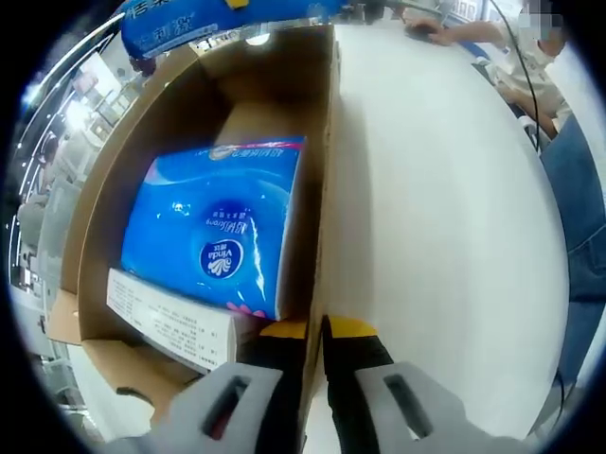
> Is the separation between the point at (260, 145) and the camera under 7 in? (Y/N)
Y
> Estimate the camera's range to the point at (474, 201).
I'd estimate 136 mm.
